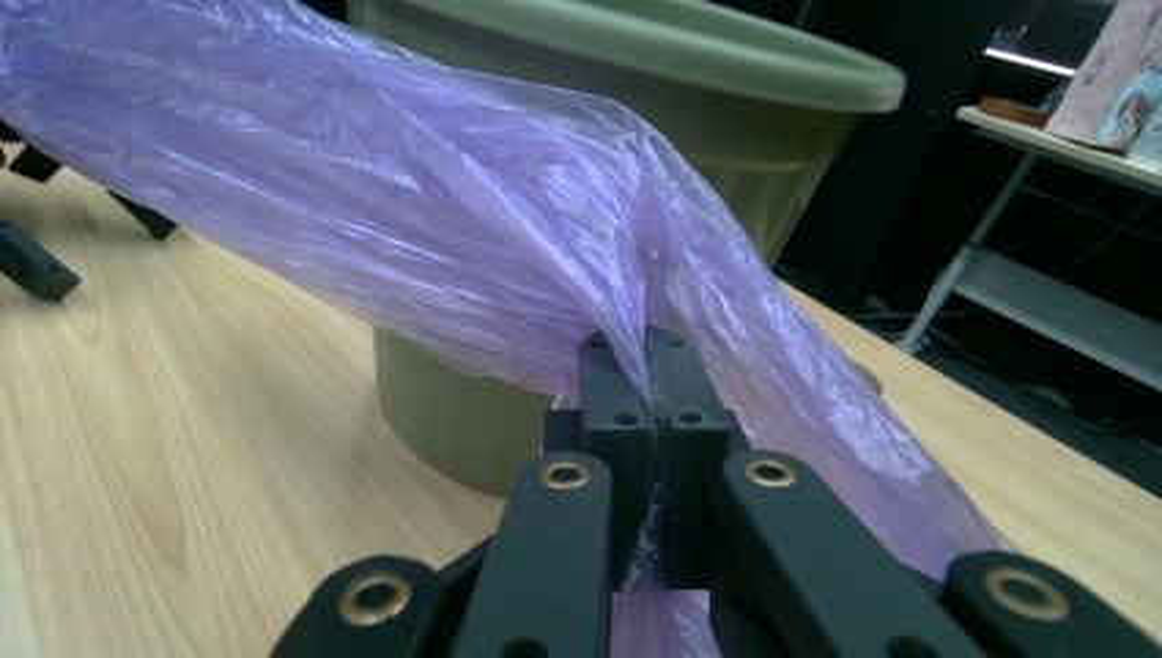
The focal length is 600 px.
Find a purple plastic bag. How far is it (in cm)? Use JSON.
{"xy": [453, 234], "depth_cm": 12.1}
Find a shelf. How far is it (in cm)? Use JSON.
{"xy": [1070, 152], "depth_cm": 116.7}
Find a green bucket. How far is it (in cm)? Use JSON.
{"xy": [713, 105], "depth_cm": 15.6}
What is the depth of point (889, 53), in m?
1.62
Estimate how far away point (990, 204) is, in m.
1.63
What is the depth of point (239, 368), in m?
0.29
